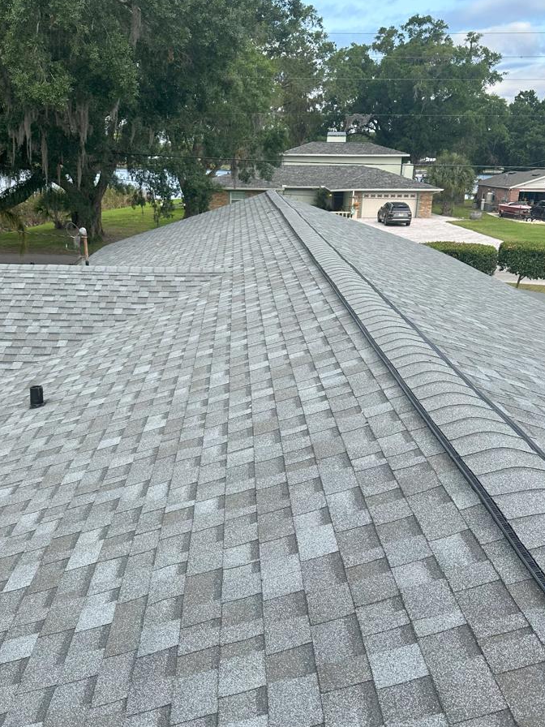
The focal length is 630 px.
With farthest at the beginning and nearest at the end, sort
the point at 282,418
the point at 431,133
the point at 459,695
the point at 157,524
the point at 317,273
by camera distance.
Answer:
the point at 431,133
the point at 317,273
the point at 282,418
the point at 157,524
the point at 459,695

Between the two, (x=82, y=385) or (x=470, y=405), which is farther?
(x=82, y=385)

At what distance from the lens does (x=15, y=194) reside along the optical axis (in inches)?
1199

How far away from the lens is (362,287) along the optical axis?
8.31 m

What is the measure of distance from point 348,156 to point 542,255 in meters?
34.1

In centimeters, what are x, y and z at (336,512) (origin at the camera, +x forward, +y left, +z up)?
(365, -37, -86)

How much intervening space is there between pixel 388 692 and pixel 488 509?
3.90 ft

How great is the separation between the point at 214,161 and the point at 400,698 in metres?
36.2

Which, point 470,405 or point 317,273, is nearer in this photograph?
point 470,405

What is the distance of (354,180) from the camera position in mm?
52756

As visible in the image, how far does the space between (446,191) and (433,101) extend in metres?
16.6

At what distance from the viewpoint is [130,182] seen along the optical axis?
3560 cm

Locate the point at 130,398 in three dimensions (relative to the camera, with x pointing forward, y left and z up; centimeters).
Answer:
(676, 154, -38)

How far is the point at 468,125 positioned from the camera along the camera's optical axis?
72.7m

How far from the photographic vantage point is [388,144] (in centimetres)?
7751

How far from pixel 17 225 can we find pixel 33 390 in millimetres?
25414

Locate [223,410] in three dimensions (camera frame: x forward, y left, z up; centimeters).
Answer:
(565, 44, -42)

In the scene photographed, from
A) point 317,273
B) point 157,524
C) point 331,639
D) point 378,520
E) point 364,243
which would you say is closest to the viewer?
point 331,639

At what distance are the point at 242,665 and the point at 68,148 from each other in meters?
27.5

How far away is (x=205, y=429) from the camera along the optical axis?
5368 millimetres

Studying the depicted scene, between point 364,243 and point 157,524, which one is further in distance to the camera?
point 364,243

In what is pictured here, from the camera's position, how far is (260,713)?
2489mm

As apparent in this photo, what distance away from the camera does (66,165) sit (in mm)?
27857
